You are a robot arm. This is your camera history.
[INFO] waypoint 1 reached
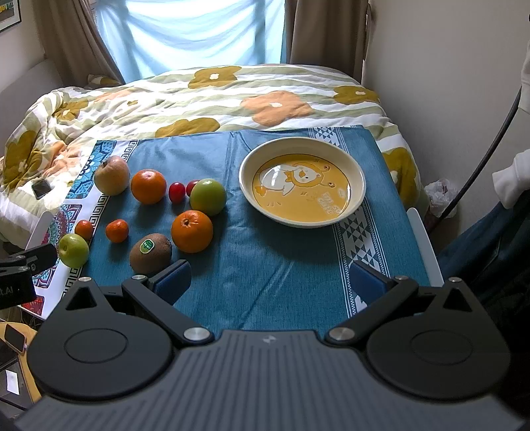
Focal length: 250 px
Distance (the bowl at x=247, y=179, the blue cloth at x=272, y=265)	14.8 cm
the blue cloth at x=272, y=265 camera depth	32.1 cm
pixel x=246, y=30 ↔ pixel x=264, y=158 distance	143.0 cm
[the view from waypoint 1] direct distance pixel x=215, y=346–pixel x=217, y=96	113.5 cm
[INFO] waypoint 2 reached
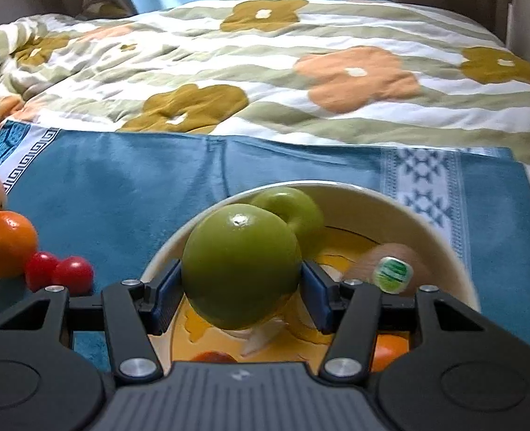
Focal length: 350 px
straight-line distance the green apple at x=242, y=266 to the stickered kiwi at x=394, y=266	10.2 cm
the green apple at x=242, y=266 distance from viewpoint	12.1 cm
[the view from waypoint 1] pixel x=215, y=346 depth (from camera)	5.3 cm
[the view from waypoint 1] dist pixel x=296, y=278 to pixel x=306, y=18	149.2 cm
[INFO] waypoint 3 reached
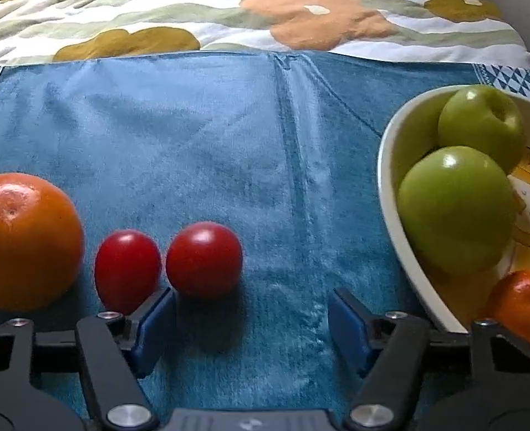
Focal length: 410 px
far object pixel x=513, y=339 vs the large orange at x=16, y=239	the large orange at x=16, y=239
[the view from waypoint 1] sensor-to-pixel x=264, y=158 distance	44.0 cm
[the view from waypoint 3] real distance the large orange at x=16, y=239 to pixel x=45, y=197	2.4 cm
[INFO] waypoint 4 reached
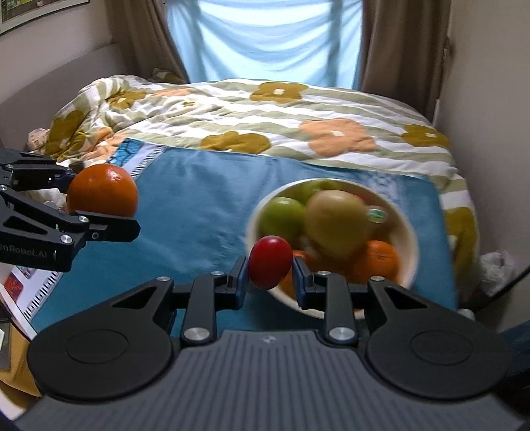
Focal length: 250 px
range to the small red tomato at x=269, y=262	13.5 cm
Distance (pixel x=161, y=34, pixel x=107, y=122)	84.9 cm
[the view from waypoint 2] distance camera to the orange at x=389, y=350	13.6 cm
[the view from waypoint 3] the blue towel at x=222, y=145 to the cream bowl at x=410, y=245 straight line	12.0 cm
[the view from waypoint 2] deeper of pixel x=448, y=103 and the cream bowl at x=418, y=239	pixel x=448, y=103
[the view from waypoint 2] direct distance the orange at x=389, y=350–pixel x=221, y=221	9.0 cm
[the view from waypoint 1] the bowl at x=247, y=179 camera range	39.5 cm
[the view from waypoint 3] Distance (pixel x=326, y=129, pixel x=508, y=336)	18.4 cm
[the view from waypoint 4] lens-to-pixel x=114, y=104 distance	107.2 cm
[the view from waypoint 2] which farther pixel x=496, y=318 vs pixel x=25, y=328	pixel x=496, y=318
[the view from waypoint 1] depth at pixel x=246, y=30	135.7 cm
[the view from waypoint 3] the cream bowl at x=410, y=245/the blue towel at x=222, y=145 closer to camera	the cream bowl
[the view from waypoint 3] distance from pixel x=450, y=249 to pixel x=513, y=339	8.2 cm
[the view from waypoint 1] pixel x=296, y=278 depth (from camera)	31.0 cm
